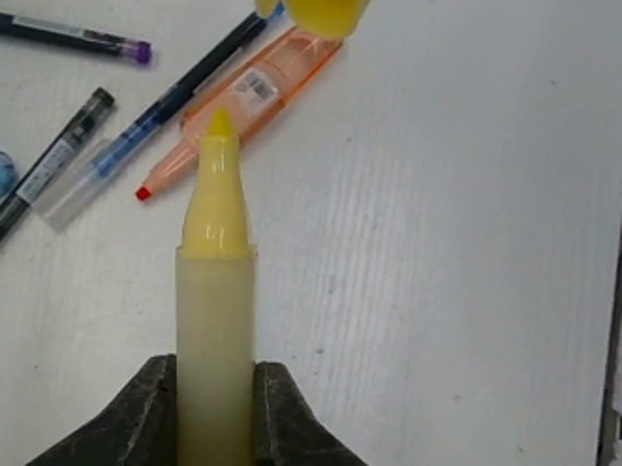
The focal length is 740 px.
**Question:** what is distance of the surface at [566, 200] to the camera
**Answer:** The distance between the lens and the surface at [566, 200] is 0.357 metres.

**Question:** What's the camera depth reading for the surface at [472, 175]?
**Answer:** In camera coordinates, the surface at [472, 175] has a depth of 0.349 metres.

**Question:** What's the camera's distance to the surface at [202, 130]?
**Answer:** From where the picture was taken, the surface at [202, 130] is about 0.312 metres away.

**Question:** Say how far the surface at [247, 399] is from the surface at [117, 59].
**Answer:** The vector from the surface at [247, 399] to the surface at [117, 59] has a length of 0.243 metres.

**Question:** Distance of the surface at [579, 429] relative to the surface at [472, 175]?
**Answer:** A string stretched from the surface at [472, 175] to the surface at [579, 429] would measure 0.126 metres.

**Question:** From where this photo was taken, how far away is the surface at [579, 429]?
**Answer:** In camera coordinates, the surface at [579, 429] has a depth of 0.342 metres.

